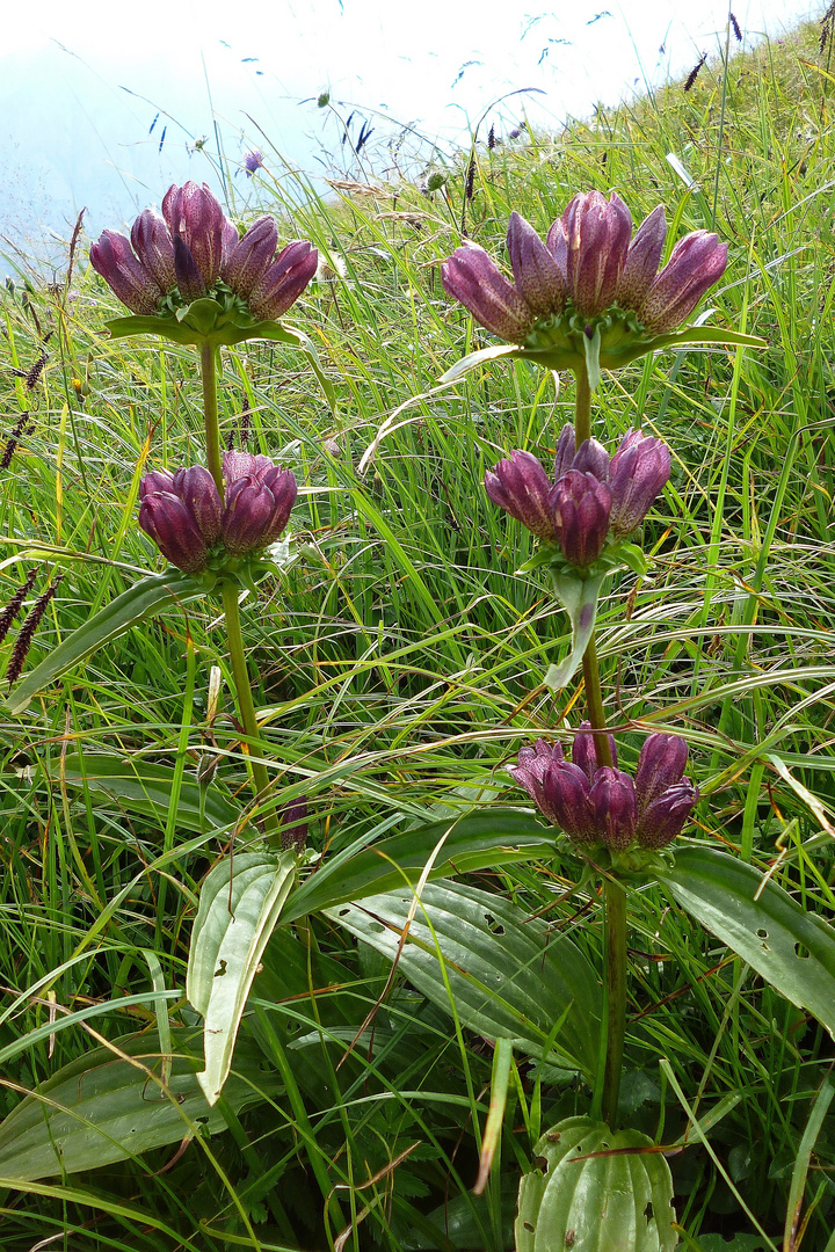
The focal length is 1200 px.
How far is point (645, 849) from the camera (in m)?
0.37
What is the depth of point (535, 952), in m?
0.41
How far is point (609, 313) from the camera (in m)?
0.37
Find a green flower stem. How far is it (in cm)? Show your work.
Pixel: (612, 887)
Opposite edges: (581, 373), (612, 1125)
Size in pixels = √((612 − 581)² + (1125 − 373)²) = 753 px
Actual size ≈ 24.1 cm
Depth = focal length × actual size ÷ size in pixels = 1200 × 24.1 ÷ 753 = 38.4 cm
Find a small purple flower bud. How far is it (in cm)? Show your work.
Pixel: (595, 249)
Opposite edges: (592, 315), (598, 191)
Size in pixels = √((598 − 592)² + (315 − 191)²) = 124 px
Actual size ≈ 3.7 cm
Depth = focal length × actual size ÷ size in pixels = 1200 × 3.7 ÷ 124 = 35.8 cm
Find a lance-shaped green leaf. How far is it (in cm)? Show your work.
Pixel: (415, 853)
Opposite edges: (290, 895), (541, 825)
Size in pixels = √((541 − 290)² + (895 − 825)²) = 261 px
Actual size ≈ 8.0 cm
Depth = focal length × actual size ÷ size in pixels = 1200 × 8.0 ÷ 261 = 36.8 cm
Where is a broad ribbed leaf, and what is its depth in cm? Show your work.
Pixel: (487, 966)
Opposite edges: (342, 905), (597, 1028)
Size in pixels = √((597 − 342)² + (1028 − 905)²) = 283 px
Actual size ≈ 9.6 cm
Depth = focal length × actual size ÷ size in pixels = 1200 × 9.6 ÷ 283 = 40.7 cm
